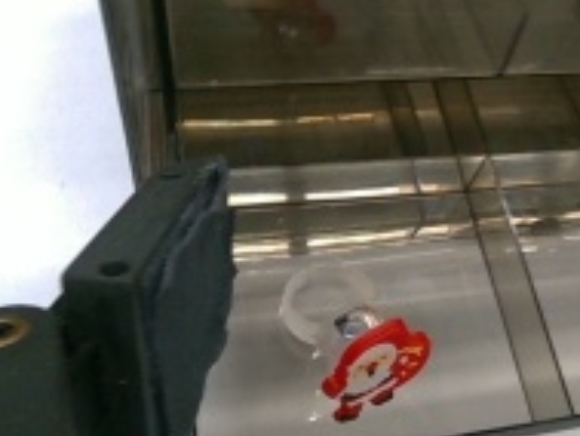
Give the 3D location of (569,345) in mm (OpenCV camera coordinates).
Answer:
(82, 37, 187)

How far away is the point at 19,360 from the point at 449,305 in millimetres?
143

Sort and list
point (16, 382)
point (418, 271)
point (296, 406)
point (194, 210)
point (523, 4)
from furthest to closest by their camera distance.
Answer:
point (418, 271)
point (296, 406)
point (523, 4)
point (194, 210)
point (16, 382)

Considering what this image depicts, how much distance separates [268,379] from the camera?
178mm

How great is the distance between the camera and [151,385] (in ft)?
0.256

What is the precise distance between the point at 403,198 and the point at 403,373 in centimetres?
7.1

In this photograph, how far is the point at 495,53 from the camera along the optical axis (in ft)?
0.452

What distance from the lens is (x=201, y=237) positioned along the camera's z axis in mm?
90

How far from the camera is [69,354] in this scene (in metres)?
0.077

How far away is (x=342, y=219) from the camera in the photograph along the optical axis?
0.654 ft

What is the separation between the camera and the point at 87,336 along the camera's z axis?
77 mm

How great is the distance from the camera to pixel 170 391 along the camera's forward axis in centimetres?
8.1

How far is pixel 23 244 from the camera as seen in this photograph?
0.197m

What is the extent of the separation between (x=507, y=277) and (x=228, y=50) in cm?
11.6

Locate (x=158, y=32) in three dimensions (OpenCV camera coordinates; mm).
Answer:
(-23, -33, 123)

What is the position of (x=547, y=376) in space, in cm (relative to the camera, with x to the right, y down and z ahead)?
(7.3, 4.5, 18.2)

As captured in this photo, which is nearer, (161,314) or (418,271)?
(161,314)

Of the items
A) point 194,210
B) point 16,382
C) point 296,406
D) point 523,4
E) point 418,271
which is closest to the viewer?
point 16,382

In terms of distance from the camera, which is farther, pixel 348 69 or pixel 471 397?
pixel 471 397

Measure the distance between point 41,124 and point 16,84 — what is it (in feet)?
0.064

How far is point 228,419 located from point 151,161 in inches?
2.78

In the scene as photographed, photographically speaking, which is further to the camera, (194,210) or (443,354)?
(443,354)

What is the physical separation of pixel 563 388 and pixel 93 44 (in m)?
0.191
